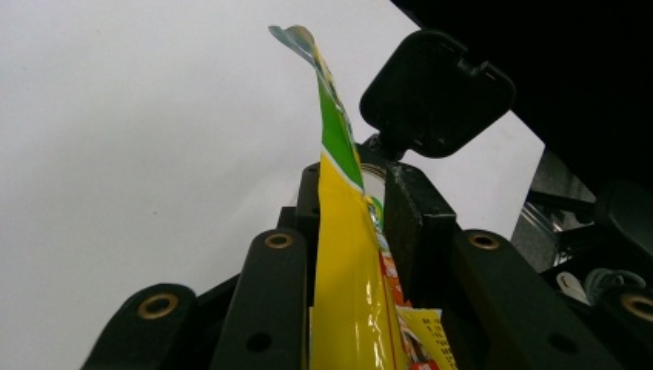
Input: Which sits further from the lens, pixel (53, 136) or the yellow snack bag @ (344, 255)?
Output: That's pixel (53, 136).
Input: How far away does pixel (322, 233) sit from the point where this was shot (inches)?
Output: I'd say 3.5 in.
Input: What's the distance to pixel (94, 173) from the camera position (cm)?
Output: I'd estimate 23.4 cm.
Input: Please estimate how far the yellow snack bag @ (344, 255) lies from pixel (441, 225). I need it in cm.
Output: Roughly 2.5 cm in a straight line.
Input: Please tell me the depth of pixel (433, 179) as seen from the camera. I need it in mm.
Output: I'd estimate 346 mm.
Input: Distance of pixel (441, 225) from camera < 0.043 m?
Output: No
